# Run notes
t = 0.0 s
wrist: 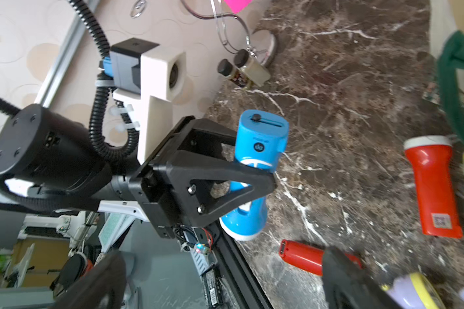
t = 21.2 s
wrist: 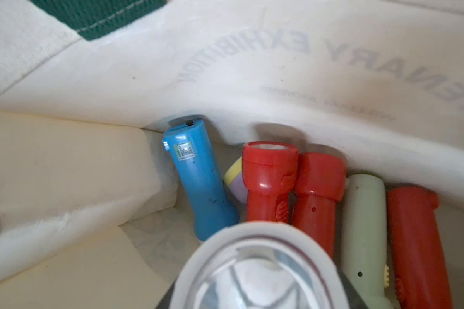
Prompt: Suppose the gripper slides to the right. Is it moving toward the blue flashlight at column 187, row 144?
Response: no

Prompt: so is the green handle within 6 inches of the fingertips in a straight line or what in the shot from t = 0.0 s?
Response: no

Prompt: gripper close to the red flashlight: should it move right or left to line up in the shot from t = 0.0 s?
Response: right

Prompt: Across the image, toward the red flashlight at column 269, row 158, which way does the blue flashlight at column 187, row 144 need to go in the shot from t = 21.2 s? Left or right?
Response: right

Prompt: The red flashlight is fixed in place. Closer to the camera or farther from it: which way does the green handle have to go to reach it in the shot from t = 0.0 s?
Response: farther

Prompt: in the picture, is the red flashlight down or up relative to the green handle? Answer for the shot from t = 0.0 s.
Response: down

